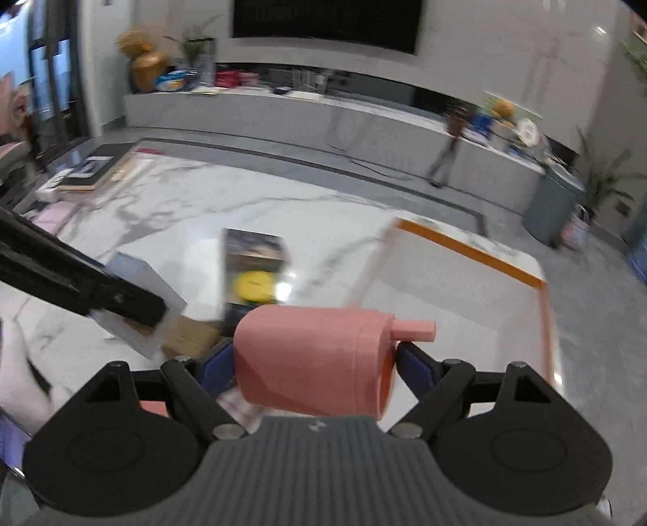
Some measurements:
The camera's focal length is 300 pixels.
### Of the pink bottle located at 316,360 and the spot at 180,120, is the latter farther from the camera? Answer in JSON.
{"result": true}

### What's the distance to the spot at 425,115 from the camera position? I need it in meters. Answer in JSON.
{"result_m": 1.63}

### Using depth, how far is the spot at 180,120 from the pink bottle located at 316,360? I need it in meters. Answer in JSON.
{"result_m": 2.40}

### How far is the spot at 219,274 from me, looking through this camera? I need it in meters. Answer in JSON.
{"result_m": 0.39}

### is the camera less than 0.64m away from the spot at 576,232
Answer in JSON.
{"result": false}

